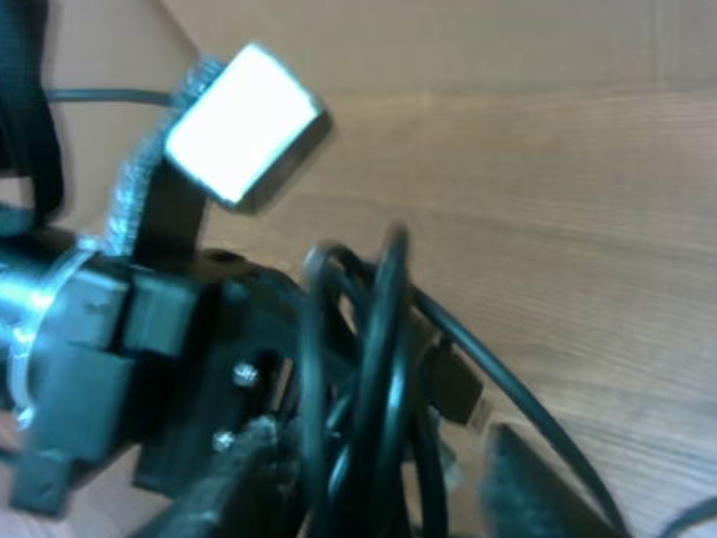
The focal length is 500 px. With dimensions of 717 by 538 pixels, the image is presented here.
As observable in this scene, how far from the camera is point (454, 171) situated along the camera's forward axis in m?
0.455

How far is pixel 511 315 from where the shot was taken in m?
0.338

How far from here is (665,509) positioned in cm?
23.2

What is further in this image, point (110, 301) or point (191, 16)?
point (191, 16)

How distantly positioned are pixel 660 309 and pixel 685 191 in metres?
0.094

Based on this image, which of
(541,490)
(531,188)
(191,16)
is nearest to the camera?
(541,490)

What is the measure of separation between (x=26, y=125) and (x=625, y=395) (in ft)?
0.972

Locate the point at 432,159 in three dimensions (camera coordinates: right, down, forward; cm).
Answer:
(7.3, -10.6, 48.1)

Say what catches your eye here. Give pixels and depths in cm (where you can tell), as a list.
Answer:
- cables [387, 335]
- black plug [457, 387]: 15.0 cm

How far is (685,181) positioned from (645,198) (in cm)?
2.8

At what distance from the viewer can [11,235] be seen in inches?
6.13

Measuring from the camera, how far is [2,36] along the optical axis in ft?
0.472

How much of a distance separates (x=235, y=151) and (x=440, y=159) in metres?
0.366

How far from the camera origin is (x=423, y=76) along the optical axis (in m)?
0.547

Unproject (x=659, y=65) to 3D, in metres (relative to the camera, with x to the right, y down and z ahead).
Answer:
(0.243, -0.165, 0.383)

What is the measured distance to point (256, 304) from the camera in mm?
140

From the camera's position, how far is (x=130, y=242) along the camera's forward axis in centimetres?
13.9

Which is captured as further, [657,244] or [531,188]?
[531,188]
